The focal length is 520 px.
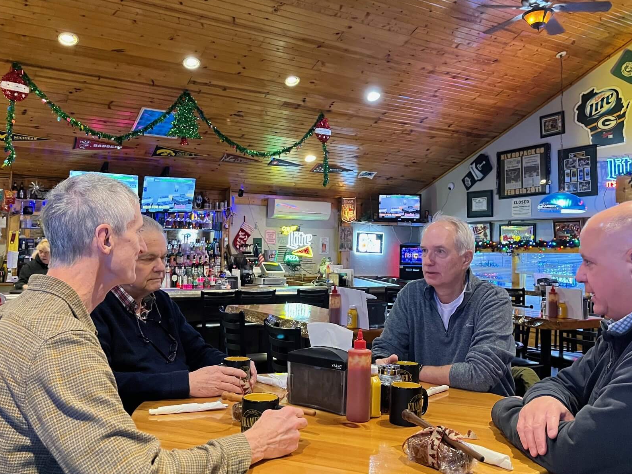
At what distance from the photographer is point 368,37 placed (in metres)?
6.24

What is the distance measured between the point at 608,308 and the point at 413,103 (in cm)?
675

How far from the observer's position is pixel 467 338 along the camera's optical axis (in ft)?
7.64

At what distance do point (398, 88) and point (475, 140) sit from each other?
2.66 m

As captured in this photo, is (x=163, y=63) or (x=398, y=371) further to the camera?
(x=163, y=63)

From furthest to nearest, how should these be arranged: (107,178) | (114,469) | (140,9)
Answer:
(140,9) → (107,178) → (114,469)

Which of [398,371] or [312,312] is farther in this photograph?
[312,312]

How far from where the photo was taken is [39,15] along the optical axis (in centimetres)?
519

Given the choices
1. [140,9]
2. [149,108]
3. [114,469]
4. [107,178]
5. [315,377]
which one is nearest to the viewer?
[114,469]

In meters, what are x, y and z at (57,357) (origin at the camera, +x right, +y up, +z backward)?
(-0.54, -0.25, -1.10)

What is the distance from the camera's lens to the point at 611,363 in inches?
58.2

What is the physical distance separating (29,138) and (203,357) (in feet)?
19.3

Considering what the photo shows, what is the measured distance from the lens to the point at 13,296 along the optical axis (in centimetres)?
492

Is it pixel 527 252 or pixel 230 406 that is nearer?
pixel 230 406

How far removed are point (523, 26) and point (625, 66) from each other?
2.07m

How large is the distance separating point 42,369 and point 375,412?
0.98 metres

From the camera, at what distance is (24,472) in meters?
1.14

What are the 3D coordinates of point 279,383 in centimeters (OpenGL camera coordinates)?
(-14, -56, -202)

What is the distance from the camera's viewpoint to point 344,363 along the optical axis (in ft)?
5.25

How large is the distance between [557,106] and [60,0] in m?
7.26

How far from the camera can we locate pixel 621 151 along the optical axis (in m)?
7.35

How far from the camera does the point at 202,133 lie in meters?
7.72

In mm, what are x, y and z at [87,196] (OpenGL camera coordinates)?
(-575, 103, -1305)
